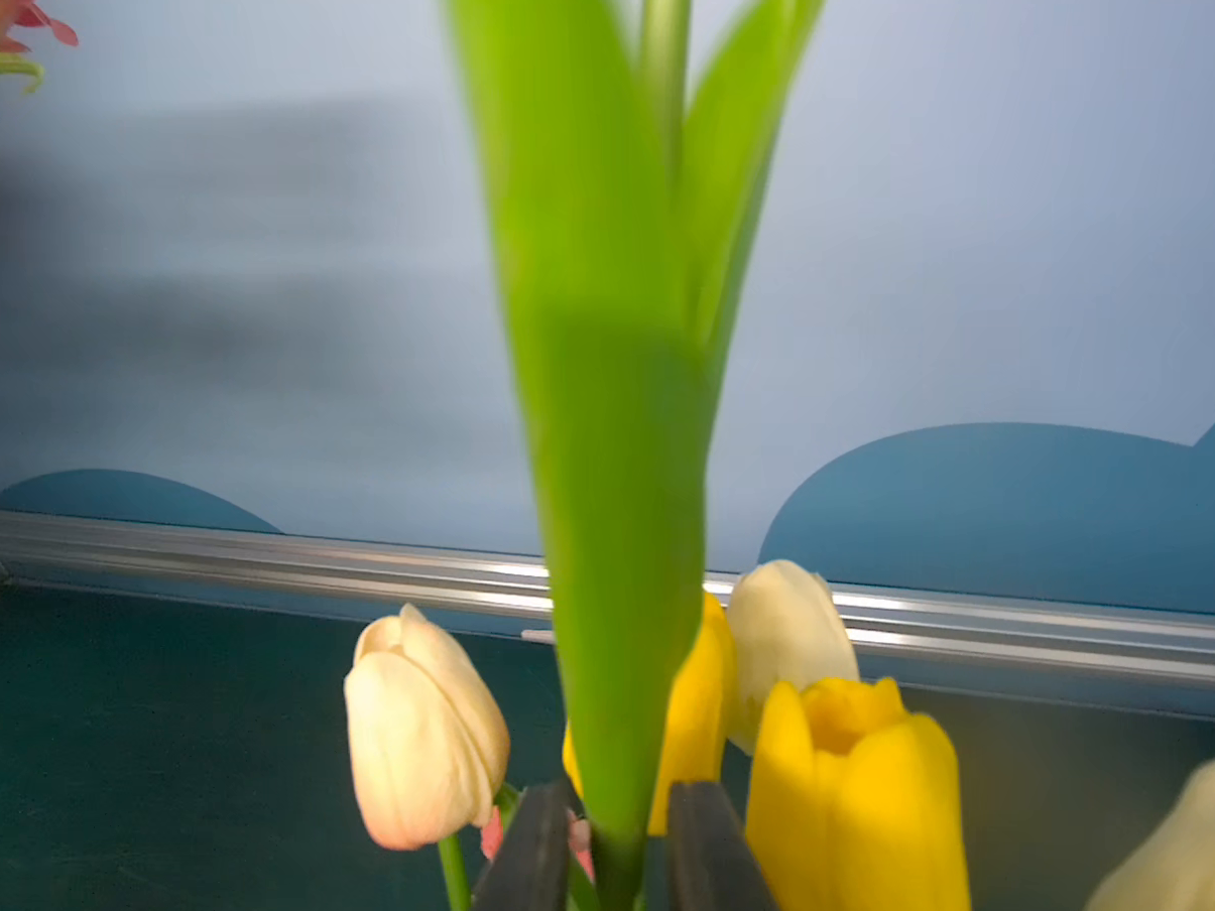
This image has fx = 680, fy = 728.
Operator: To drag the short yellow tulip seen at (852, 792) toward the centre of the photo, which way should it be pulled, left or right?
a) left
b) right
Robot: a
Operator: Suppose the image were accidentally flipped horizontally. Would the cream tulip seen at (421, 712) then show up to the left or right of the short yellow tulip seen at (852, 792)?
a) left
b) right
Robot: b
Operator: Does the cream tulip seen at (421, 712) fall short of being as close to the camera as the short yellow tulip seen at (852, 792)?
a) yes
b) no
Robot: a
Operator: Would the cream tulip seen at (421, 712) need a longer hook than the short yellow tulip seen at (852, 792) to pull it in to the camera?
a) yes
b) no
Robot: a
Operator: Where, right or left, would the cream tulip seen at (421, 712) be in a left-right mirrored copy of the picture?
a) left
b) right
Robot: b
